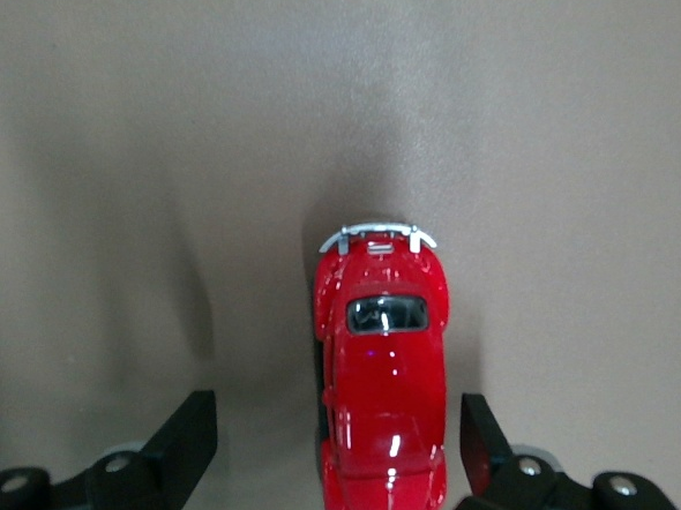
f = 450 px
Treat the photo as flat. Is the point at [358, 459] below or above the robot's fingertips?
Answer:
below
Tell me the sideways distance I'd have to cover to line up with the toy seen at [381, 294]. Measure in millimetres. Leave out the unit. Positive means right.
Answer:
+13
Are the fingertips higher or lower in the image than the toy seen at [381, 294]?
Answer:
lower
